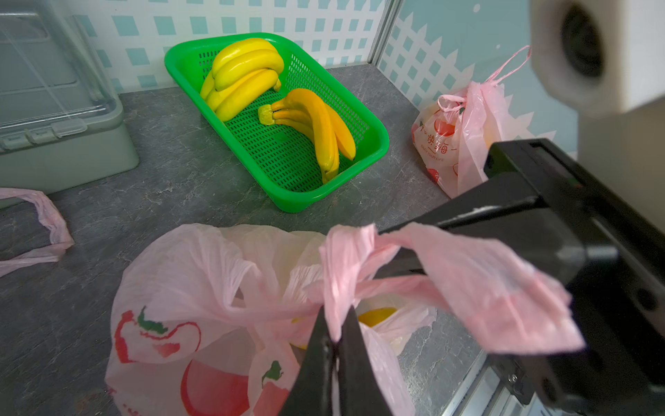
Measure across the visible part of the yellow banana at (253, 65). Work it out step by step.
Real span ≈ 13.8 cm
Opposite edges: (214, 76), (281, 58)
Span in pixels = sqrt((281 - 214)^2 + (76 - 58)^2) = 69 px
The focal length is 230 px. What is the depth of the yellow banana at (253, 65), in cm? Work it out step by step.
Depth = focal length * real span / span in pixels = 230 * 13.8 / 69 = 46.0 cm
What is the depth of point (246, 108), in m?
0.507
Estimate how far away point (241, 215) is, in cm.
38.1
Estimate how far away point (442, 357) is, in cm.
34.8
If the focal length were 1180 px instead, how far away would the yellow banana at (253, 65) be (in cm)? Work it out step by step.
Depth = focal length * real span / span in pixels = 1180 * 13.8 / 69 = 236.0 cm
